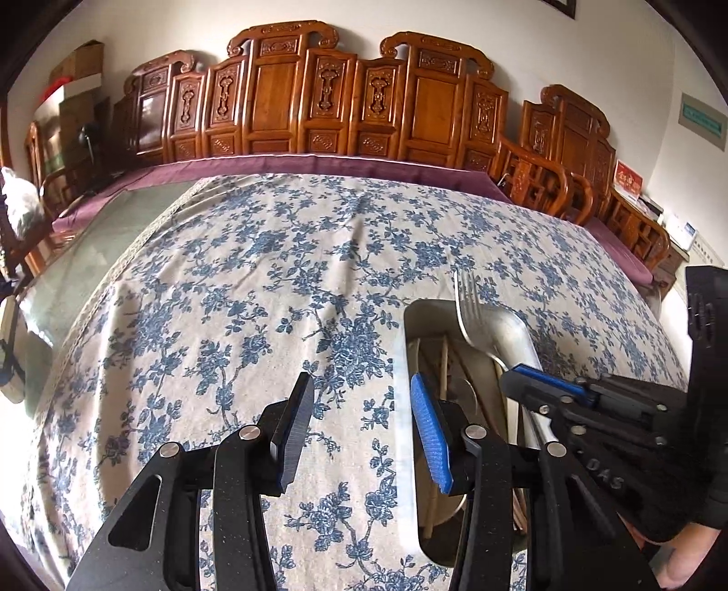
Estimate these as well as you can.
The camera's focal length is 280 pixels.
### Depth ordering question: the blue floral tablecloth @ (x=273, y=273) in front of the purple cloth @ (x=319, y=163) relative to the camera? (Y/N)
Y

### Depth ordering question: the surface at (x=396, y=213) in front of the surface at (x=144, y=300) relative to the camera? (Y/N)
N

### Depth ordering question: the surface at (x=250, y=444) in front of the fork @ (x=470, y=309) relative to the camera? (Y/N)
Y

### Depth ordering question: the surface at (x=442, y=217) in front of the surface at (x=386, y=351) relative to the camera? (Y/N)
N

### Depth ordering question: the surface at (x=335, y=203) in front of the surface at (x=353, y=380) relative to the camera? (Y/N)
N

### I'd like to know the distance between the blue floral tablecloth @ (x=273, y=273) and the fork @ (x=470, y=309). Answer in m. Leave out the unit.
0.226

